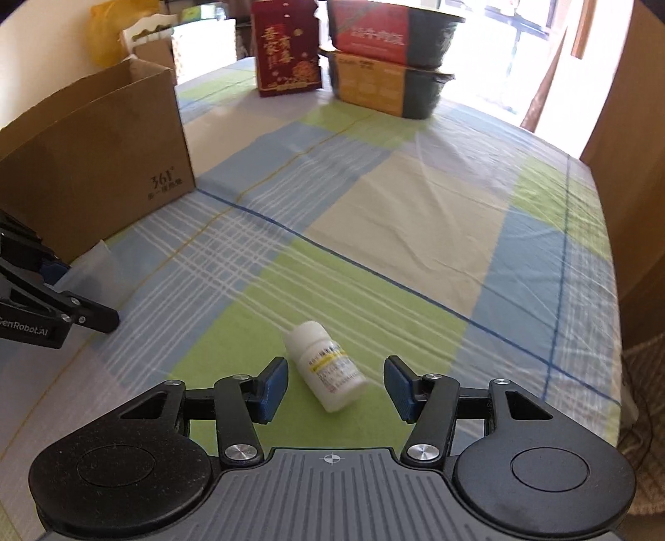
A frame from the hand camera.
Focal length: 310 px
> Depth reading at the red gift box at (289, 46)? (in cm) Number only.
36.8
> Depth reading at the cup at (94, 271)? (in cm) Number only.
17.1
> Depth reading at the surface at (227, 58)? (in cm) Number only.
107.9
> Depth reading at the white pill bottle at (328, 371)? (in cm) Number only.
15.6
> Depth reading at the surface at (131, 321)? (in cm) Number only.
19.3
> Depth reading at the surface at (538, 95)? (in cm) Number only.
86.5
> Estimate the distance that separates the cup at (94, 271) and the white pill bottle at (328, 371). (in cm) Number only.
17.4
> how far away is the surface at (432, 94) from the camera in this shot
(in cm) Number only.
35.6
